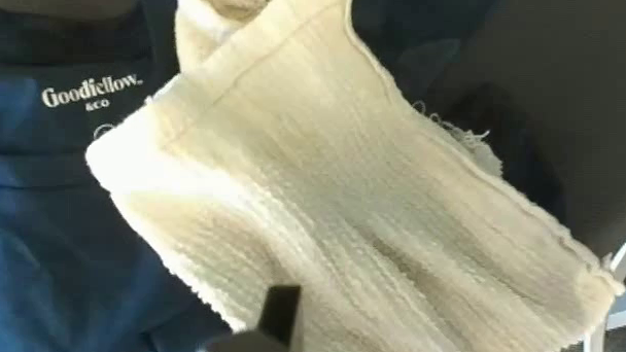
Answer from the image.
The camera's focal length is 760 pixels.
(1) Depth reading at the navy garment at (54,244)? A rough figure will do.
Solution: approx. 13 inches
(2) Depth-wise, the spot at (298,80) or the spot at (386,58): which comes first?
Solution: the spot at (298,80)
(3) Next, the distance between the spot at (19,95) and the spot at (491,77). A rough figure will do.
Solution: approx. 8 inches
(4) Range to the spot at (29,125)? A rough figure will do.
Solution: approx. 12 inches
(5) I want to know how far the spot at (19,95) is from the camera. A rough figure will do.
Solution: approx. 12 inches
(6) If you stretched a string from the navy garment at (54,244) straight to the spot at (386,58), how long would it be? A rough figure will do.
Solution: approx. 6 inches
(7) What's the z-distance of the spot at (491,77) from the camera? A rough figure will do.
Solution: approx. 14 inches
